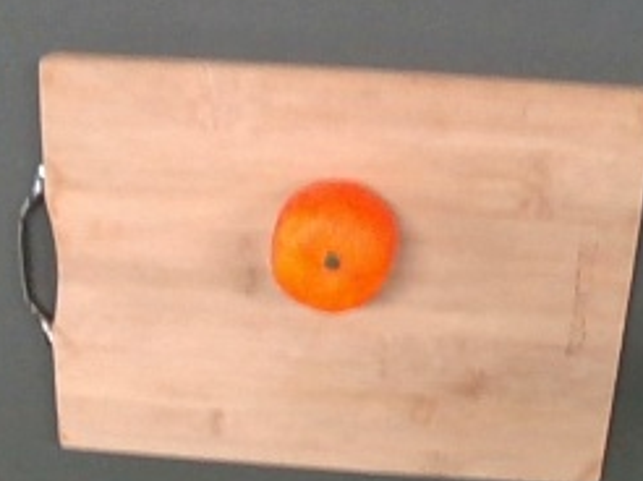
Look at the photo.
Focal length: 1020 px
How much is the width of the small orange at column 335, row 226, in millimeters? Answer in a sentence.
Width-wise, the small orange at column 335, row 226 comes in at 61 mm.
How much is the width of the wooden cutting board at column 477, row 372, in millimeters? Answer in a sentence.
Width-wise, the wooden cutting board at column 477, row 372 comes in at 323 mm.
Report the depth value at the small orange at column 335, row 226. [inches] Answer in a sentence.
From the lens, the small orange at column 335, row 226 is about 20.1 in away.
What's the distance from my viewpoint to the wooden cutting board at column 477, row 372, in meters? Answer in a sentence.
The z-distance from the camera to the wooden cutting board at column 477, row 372 is 0.588 m.
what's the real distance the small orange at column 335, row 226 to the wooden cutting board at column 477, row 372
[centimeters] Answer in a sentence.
distance from the small orange at column 335, row 226 to the wooden cutting board at column 477, row 372 is roughly 13.9 cm
